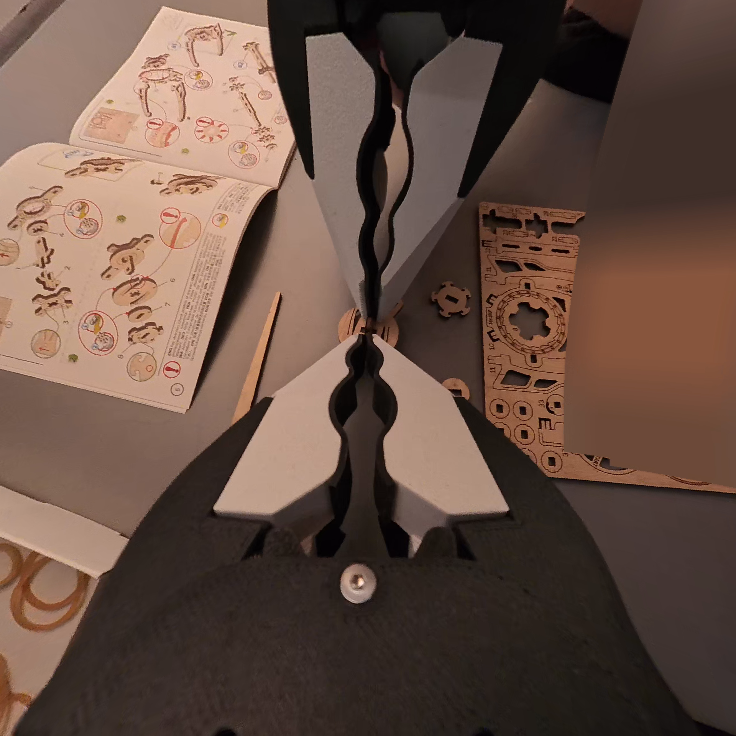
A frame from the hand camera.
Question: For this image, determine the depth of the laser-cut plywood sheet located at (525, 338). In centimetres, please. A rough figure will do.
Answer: 17 cm

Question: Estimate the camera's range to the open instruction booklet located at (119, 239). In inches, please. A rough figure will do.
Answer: 7 in

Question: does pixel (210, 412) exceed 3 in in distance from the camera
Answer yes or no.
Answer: yes

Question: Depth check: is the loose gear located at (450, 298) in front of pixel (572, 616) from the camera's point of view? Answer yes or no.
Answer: no

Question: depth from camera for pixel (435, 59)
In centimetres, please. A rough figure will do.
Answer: 10 cm

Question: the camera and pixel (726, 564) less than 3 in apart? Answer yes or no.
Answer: no

